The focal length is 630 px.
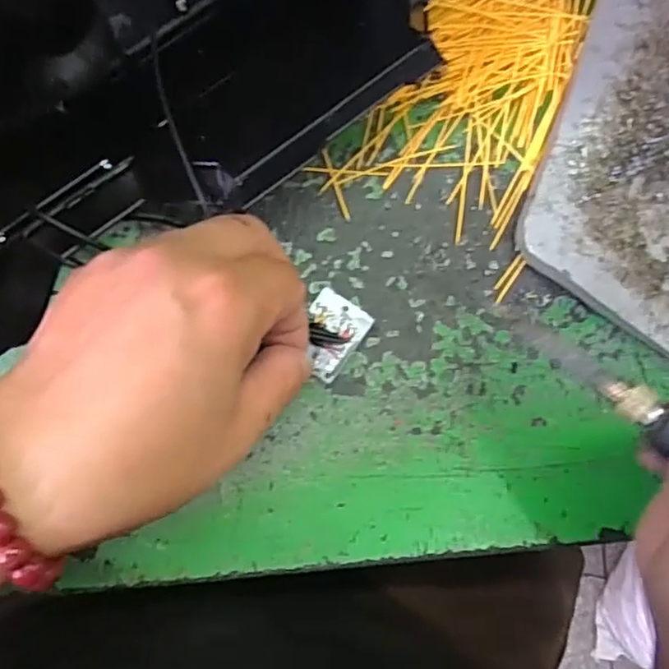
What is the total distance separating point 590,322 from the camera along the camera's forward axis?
0.909 ft

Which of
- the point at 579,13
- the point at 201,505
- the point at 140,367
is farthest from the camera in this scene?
the point at 579,13

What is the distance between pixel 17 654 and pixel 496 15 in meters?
0.347

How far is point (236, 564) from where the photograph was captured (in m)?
0.251

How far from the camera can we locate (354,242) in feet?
0.868

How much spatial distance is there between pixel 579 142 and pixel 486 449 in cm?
13.7

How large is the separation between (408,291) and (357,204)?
0.043 metres

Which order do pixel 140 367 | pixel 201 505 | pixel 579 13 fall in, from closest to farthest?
pixel 140 367 → pixel 201 505 → pixel 579 13

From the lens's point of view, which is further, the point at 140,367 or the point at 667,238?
the point at 667,238

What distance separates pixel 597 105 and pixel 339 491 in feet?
0.645

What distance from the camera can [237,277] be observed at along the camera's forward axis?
18.5 centimetres

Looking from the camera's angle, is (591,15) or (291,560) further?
(591,15)

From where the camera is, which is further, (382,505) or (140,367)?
(382,505)

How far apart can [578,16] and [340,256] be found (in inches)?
5.98

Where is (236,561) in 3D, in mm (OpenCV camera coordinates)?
(-39, 91, 251)

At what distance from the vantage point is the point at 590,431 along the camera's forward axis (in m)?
0.273

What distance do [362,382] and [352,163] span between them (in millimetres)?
92

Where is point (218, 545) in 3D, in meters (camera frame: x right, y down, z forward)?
(-0.046, 0.084, 0.250)

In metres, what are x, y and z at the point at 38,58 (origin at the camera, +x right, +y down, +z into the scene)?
(-0.106, -0.099, 0.226)

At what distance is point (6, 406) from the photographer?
0.170m

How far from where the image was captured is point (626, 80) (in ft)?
0.891

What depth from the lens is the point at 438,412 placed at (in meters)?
0.266

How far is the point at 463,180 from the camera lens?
27.0 centimetres
